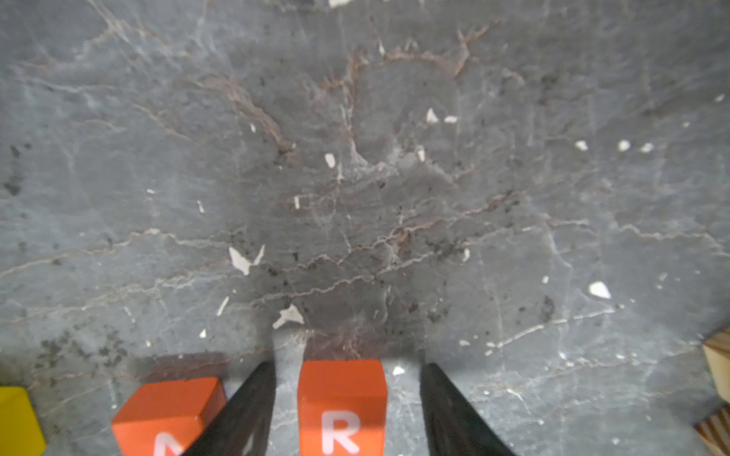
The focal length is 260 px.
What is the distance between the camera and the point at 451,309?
9.1 centimetres

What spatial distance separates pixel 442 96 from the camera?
7.3cm

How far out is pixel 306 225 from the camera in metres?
0.081

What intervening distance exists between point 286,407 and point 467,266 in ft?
0.280

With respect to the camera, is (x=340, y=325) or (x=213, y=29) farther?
(x=340, y=325)

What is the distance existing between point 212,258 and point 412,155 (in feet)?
0.230

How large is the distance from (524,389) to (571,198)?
0.072m

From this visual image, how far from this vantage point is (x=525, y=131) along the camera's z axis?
76 mm

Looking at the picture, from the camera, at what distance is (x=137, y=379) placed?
0.095 meters

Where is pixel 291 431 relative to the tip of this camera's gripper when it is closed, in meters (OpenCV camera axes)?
(-0.025, 0.026, 0.009)

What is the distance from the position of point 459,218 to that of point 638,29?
0.066 metres

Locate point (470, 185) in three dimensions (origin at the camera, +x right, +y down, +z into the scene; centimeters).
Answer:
(3.7, -1.3, 8.0)

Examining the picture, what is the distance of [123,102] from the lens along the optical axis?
0.230ft

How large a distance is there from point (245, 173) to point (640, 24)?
4.59 inches

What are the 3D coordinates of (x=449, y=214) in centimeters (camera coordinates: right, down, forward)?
(3.2, -0.4, 8.2)

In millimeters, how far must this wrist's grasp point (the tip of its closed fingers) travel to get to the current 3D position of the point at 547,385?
79

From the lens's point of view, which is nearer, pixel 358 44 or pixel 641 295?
pixel 358 44

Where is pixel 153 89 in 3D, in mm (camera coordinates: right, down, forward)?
(-54, -35, 69)

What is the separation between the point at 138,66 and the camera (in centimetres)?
6.8

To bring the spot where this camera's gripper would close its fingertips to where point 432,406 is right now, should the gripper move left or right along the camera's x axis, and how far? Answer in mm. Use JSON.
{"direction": "right", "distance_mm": 26}

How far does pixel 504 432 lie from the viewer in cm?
10.8

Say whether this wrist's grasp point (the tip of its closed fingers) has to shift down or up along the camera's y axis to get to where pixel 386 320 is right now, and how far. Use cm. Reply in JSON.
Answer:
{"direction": "up", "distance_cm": 2.0}

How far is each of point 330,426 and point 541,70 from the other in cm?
11.9

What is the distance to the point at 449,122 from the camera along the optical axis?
0.244 ft
